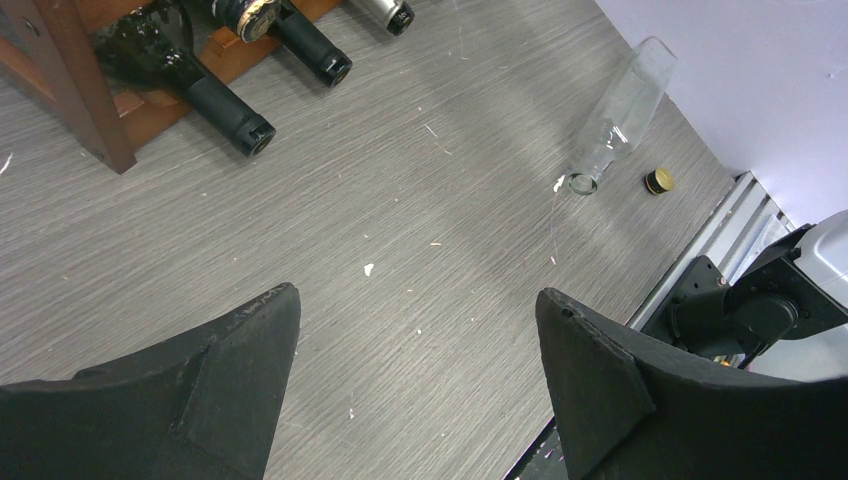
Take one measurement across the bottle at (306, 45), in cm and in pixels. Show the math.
Physical size ≈ 2.7 cm
Edges: (296, 56), (319, 32)
Size in the image = sqrt((319 - 296)^2 + (56 - 32)^2) = 33 px
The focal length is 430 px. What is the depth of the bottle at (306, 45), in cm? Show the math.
Depth = focal length * physical size / size in the image = 430 * 2.7 / 33 = 35.2 cm
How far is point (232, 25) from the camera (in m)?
0.21
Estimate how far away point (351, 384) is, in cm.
30.7
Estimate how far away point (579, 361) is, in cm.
10.6
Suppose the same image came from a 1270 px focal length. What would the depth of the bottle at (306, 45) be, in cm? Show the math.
Depth = focal length * physical size / size in the image = 1270 * 2.7 / 33 = 103.9 cm
